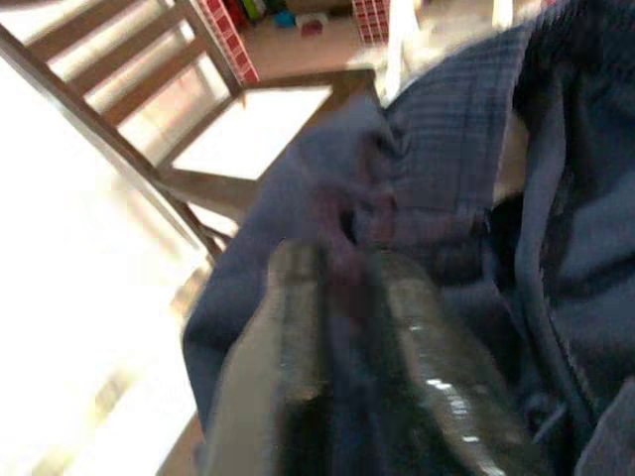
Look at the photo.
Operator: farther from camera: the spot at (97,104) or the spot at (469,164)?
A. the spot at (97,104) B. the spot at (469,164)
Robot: A
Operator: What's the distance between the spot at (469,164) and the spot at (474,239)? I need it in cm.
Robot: 2.0 cm
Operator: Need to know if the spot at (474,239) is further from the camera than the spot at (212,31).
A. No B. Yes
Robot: A
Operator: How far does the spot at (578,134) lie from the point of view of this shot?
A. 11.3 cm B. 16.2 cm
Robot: A
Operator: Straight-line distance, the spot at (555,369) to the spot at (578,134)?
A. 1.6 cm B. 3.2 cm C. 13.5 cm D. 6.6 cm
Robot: D
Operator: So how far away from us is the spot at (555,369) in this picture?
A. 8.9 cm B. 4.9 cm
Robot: A
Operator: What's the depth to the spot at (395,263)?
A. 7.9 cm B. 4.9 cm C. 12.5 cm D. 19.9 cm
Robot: A
